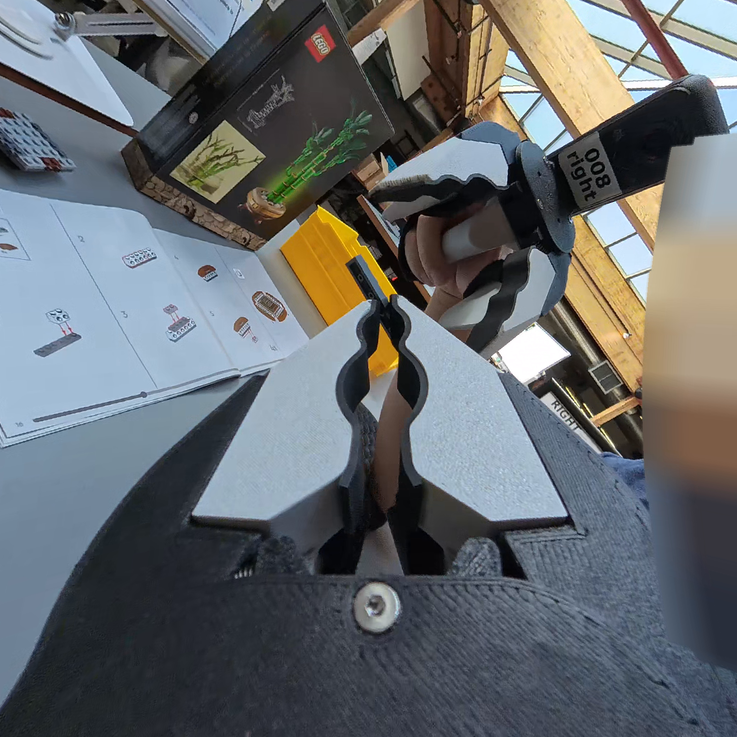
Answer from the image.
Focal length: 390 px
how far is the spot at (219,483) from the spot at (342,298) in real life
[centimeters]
about 59 cm
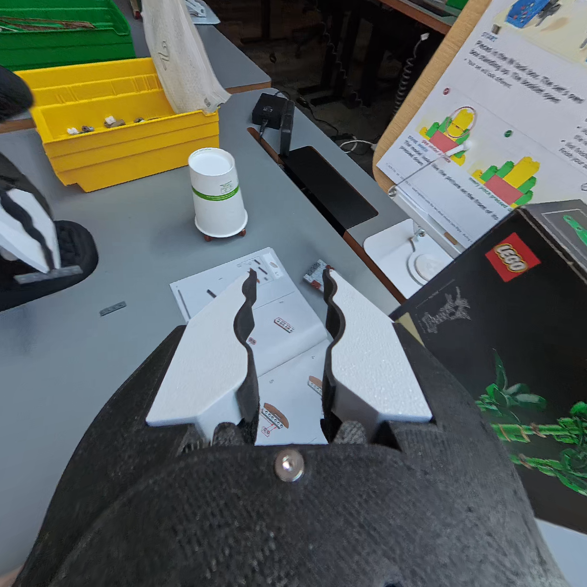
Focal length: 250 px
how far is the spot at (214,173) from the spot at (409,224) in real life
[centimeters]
about 39 cm
